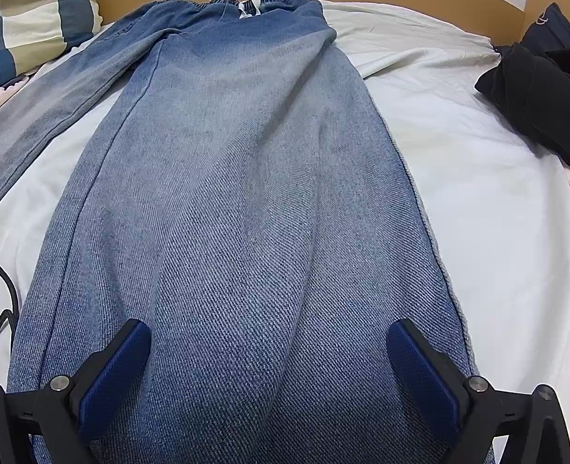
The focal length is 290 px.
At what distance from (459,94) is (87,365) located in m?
0.409

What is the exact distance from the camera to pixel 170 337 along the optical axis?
0.291 feet

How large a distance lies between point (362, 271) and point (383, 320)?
0.024 meters

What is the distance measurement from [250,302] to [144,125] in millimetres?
167

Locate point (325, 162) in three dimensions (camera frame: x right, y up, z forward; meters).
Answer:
(0.024, 0.041, 0.166)

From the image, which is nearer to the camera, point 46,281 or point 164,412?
point 164,412

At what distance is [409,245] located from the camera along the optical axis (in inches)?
4.97

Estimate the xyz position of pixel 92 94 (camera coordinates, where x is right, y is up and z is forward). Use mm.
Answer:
(-209, 155, 238)

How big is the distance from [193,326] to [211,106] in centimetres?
17.2

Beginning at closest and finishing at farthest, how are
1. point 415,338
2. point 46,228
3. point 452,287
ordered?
1. point 415,338
2. point 452,287
3. point 46,228

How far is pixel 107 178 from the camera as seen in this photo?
0.488ft

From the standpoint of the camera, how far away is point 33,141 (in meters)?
0.189

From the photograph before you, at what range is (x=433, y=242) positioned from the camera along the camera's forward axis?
126 millimetres

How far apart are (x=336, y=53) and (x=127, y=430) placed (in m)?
0.369

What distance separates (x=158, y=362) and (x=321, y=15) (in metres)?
0.547

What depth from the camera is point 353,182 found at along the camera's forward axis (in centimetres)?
15.7

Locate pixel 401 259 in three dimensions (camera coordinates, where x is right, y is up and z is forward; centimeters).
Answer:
(5.3, -1.2, 12.4)

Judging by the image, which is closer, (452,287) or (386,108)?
(452,287)

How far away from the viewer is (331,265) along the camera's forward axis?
0.125 metres

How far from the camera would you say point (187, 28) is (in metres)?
0.430

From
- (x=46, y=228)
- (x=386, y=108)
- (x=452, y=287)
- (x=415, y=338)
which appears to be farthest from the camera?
(x=386, y=108)

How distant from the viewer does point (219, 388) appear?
0.256 feet

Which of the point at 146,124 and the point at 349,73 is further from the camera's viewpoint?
the point at 349,73
